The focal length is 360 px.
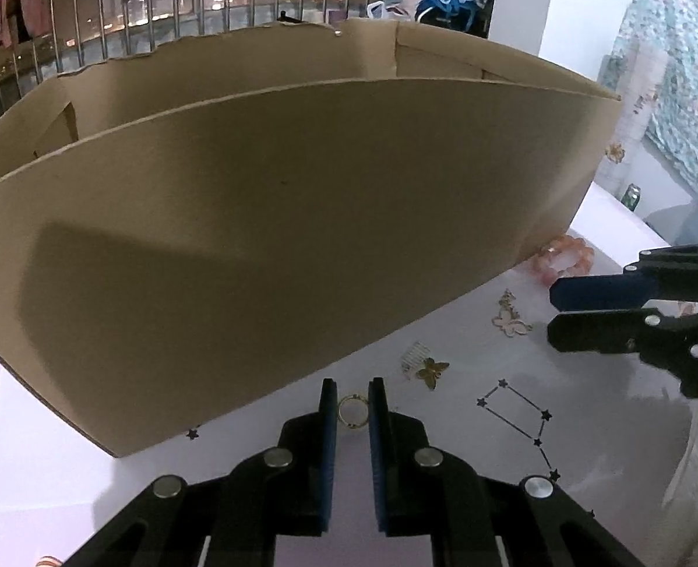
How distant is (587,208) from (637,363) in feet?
0.567

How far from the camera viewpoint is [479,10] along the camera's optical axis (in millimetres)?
1236

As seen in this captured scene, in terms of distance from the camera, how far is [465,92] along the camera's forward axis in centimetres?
8.3

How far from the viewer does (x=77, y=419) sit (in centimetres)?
8.3

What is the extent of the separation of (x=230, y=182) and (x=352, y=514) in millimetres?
110

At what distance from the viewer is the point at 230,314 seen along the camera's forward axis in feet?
0.309

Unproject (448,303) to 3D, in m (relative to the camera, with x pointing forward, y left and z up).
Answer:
(0.177, -0.051, -0.010)

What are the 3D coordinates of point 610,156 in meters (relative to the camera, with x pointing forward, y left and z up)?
(1.158, -1.106, 0.560)

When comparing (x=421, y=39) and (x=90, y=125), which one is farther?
(x=421, y=39)

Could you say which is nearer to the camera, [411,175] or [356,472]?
[411,175]

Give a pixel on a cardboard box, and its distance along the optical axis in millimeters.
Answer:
[263, 235], 83 millimeters

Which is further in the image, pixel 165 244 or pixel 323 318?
pixel 323 318

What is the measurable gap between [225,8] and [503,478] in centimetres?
238.4

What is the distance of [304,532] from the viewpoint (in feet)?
0.217

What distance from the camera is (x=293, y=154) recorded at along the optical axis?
72 mm

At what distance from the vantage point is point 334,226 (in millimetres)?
94

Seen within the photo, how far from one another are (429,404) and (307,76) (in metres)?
0.268

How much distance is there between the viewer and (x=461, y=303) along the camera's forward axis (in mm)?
179

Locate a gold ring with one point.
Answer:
(352, 414)
